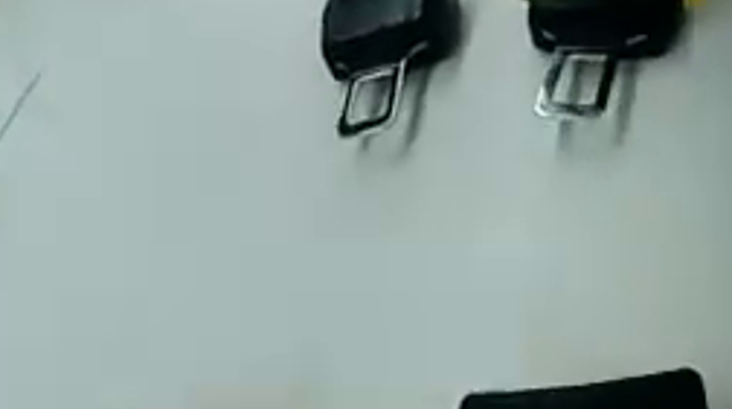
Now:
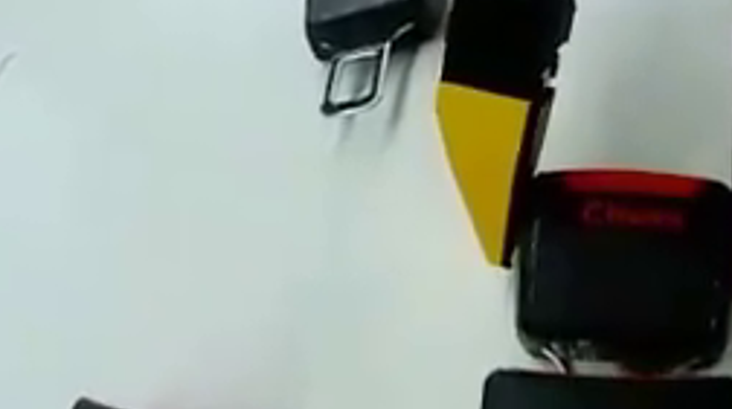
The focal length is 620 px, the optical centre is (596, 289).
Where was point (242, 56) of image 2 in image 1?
[262, 75]
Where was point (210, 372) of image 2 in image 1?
[234, 386]
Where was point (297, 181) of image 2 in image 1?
[317, 198]
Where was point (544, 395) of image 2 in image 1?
moved
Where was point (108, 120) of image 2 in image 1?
[133, 139]
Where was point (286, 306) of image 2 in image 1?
[306, 321]
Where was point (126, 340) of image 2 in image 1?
[152, 355]
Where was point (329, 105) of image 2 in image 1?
[346, 125]
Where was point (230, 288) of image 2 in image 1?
[253, 304]
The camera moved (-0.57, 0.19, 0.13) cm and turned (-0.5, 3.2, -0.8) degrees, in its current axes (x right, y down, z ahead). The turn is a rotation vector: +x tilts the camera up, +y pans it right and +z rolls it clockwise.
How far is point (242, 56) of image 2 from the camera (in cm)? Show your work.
In image 1: (262, 75)
Lens distortion: too large to triangulate
Depth ≈ 21.7 cm
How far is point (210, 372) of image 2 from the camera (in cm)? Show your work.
In image 1: (234, 386)
Lens distortion: too large to triangulate
Depth ≈ 15.2 cm
